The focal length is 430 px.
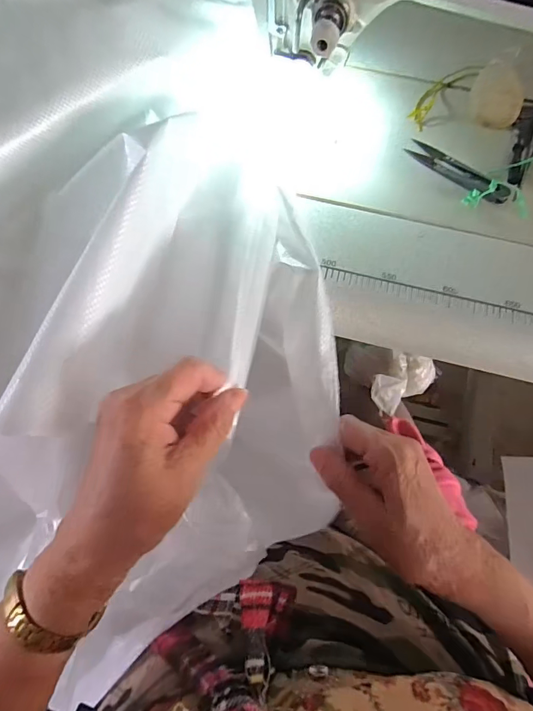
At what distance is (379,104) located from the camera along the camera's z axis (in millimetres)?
409

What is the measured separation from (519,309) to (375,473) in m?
0.182

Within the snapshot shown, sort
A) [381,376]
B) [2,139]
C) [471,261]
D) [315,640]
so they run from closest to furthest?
1. [315,640]
2. [2,139]
3. [471,261]
4. [381,376]

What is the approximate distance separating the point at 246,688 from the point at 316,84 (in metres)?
0.468

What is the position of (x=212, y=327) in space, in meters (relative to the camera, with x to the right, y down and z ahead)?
(-0.039, -0.020, 0.310)

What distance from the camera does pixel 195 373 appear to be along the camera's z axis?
23.4 cm

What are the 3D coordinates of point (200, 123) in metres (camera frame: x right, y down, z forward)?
(-0.054, -0.189, 0.349)

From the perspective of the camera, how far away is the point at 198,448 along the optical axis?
0.232 metres

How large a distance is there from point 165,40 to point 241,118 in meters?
0.081

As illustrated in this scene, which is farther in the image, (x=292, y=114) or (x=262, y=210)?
(x=292, y=114)

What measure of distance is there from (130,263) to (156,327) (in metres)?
0.052

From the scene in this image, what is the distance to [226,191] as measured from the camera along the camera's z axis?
0.341 m

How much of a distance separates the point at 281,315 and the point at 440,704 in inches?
9.76

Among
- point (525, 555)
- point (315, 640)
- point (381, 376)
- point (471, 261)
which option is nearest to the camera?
point (315, 640)

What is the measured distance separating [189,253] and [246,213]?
5.6 centimetres

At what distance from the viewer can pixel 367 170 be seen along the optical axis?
1.267 ft

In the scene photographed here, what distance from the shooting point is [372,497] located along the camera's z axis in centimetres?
27.3

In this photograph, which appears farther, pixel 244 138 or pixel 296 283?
pixel 244 138

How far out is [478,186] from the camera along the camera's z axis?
1.233 ft

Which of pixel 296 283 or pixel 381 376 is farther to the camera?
pixel 381 376

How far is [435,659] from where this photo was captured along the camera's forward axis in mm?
299

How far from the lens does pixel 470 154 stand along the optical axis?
39.2cm

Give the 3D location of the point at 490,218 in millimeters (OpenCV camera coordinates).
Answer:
(194, -118, 371)
